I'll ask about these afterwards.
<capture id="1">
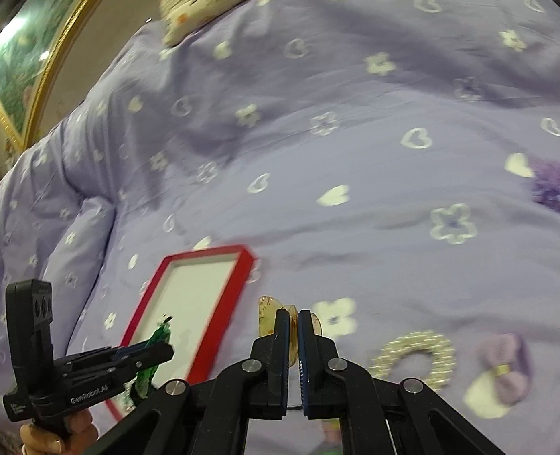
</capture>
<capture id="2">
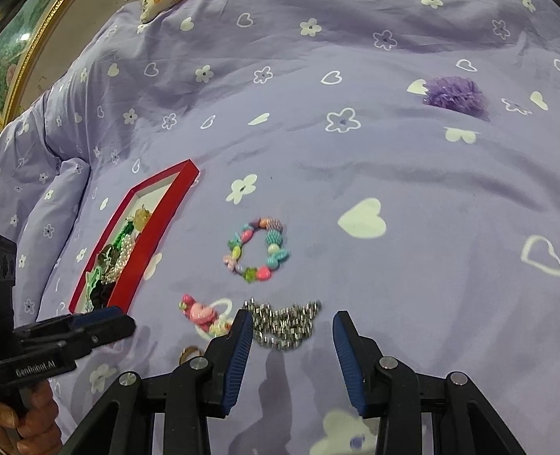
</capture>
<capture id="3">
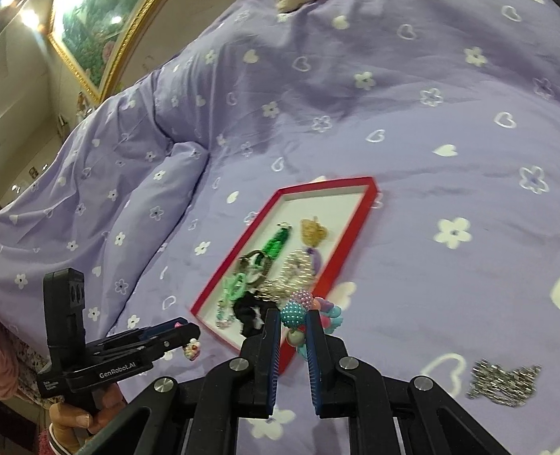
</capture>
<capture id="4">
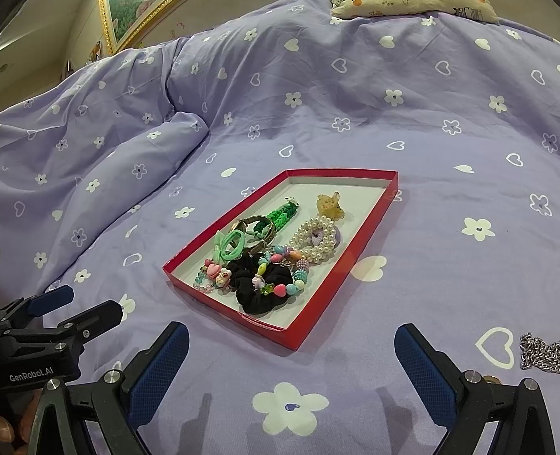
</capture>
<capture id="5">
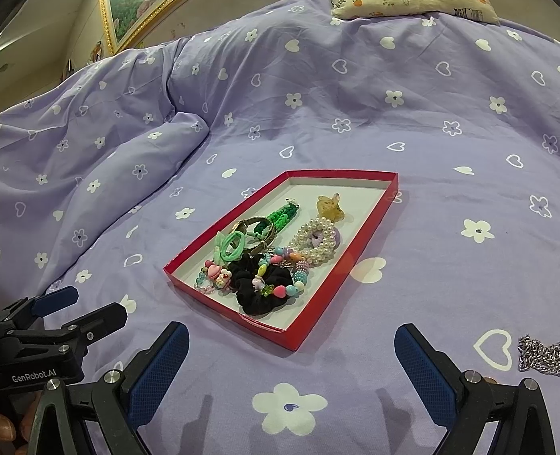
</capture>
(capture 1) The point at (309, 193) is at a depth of 32 cm.
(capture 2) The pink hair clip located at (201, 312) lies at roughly 18 cm from the camera.
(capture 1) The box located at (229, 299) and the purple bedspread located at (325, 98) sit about 34 cm from each other.
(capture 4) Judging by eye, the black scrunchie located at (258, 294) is 22 cm from the camera.
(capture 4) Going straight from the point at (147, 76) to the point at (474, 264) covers 109 cm.
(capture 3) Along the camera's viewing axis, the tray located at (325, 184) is 40 cm out.
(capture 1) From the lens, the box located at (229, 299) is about 27 cm away.
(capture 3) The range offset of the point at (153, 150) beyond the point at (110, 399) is 74 cm.
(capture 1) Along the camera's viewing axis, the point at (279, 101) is 39 cm out.
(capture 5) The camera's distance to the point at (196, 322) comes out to 23 cm.
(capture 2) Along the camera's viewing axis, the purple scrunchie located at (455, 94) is 20 cm out.
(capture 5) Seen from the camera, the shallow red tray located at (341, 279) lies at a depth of 22 cm.
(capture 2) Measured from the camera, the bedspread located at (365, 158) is 22 cm away.
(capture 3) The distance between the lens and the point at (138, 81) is 88 cm.
